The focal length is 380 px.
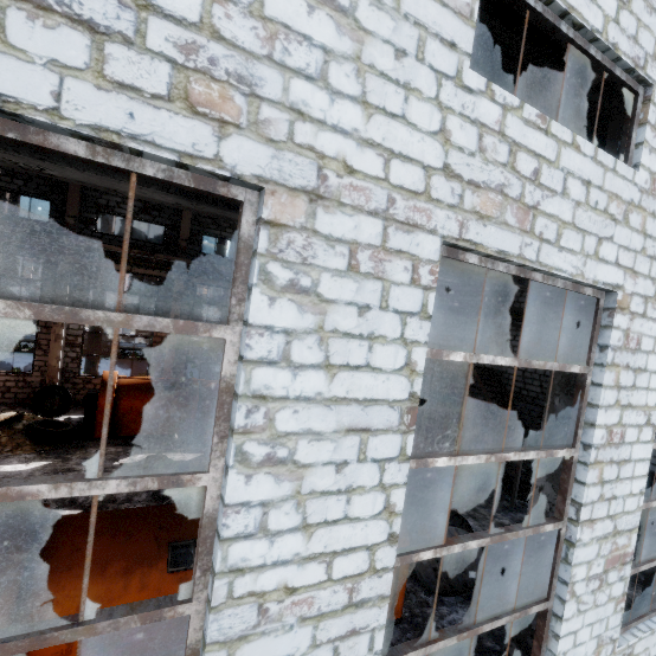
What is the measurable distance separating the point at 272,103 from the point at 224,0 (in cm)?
61

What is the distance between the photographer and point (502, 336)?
1744 centimetres

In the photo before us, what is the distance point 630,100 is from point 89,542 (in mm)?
9278

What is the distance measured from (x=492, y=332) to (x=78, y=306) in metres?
19.3

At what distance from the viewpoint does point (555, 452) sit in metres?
4.52

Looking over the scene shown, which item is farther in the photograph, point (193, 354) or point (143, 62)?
point (193, 354)

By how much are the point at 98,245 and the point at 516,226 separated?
18049 millimetres

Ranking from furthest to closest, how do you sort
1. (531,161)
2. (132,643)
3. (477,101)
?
(132,643)
(531,161)
(477,101)

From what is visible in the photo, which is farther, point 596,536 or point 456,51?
point 596,536

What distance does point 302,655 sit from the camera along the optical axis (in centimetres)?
305

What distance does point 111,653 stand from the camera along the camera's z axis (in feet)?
16.8

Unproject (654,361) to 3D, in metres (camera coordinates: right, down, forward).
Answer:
(4.59, 0.48, 5.08)

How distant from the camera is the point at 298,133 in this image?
267 cm

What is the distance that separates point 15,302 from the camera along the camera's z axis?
2225 mm

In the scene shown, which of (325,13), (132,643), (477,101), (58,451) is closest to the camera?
(325,13)

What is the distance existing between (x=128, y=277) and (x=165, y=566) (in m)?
35.1

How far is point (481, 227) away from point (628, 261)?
102 inches

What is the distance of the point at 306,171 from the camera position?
2718 millimetres

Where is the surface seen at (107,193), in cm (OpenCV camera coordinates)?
(-999, -609, 1793)

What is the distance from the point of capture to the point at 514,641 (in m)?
5.82

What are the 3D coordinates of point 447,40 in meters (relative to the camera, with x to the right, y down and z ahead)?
(0.99, -2.37, 3.13)

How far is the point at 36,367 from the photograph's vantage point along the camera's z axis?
17.4 m

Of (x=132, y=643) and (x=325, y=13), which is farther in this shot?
(x=132, y=643)
